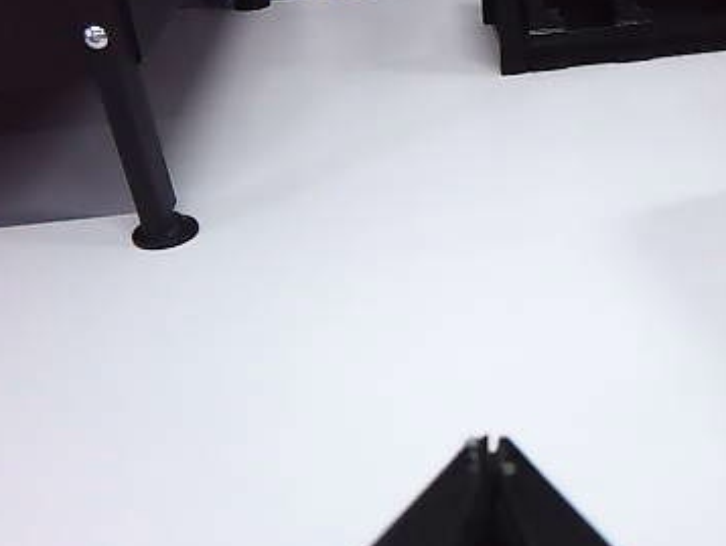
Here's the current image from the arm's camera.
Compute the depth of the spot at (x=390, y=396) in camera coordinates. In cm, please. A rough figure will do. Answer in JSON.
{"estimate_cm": 32}

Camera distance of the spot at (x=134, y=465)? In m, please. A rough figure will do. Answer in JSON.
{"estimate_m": 0.31}

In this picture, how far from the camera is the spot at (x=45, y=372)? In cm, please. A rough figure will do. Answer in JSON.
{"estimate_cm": 36}

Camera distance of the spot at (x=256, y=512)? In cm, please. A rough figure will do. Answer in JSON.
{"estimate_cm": 28}

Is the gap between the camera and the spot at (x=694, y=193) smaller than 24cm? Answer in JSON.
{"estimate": false}

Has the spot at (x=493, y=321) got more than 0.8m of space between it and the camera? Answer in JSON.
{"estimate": false}

